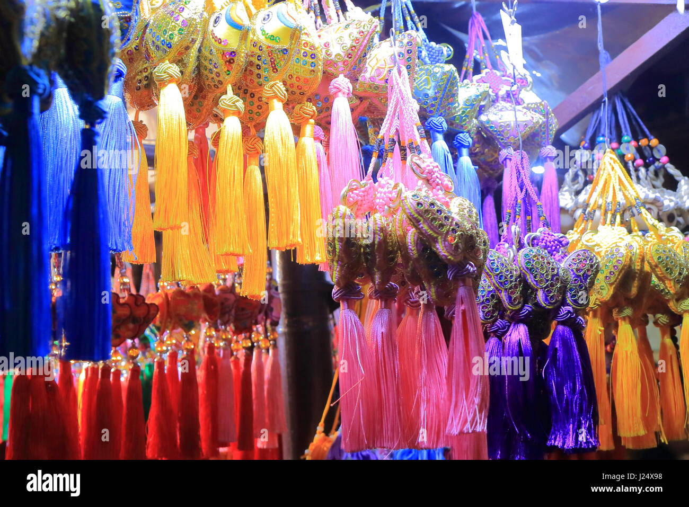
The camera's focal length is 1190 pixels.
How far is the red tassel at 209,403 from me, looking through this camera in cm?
91.1

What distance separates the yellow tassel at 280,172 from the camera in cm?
75.3

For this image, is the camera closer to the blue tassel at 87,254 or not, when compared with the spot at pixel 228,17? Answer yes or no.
yes

